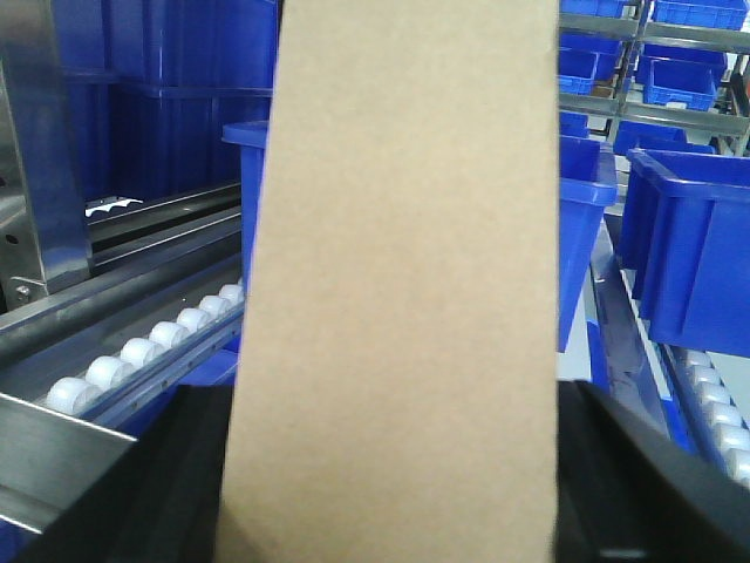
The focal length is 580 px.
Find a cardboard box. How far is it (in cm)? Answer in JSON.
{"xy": [399, 236], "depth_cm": 8.7}
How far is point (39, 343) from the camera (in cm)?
47.7
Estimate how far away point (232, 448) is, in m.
0.08
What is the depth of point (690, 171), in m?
0.77
